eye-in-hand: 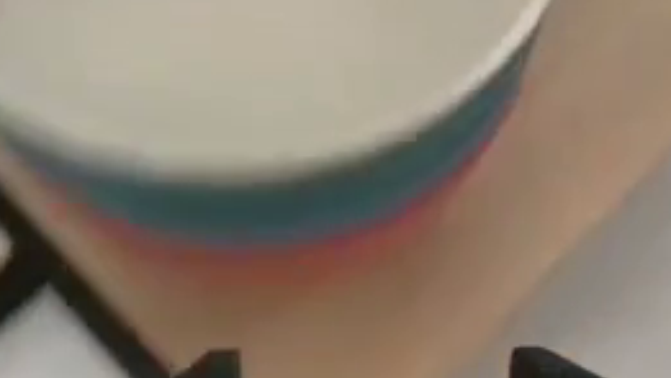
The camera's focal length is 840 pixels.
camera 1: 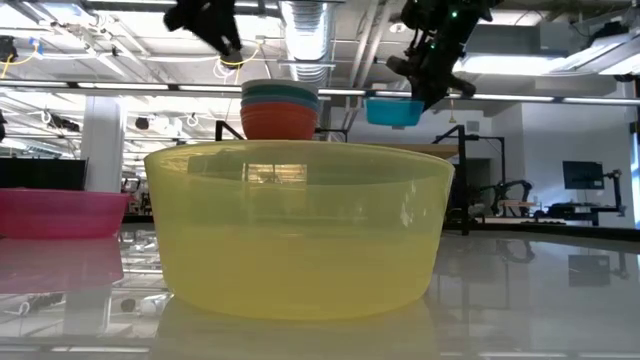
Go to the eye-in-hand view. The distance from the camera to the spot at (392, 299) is 27.5 cm.
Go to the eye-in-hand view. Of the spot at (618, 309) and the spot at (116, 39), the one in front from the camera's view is the spot at (116, 39).
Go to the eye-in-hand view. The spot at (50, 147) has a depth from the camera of 17.3 cm.
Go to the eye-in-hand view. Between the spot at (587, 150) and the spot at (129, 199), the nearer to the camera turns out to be the spot at (129, 199).
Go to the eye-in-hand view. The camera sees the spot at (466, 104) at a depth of 17.6 cm.
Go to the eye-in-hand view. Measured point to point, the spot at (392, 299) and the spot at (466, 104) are 11.3 cm apart.
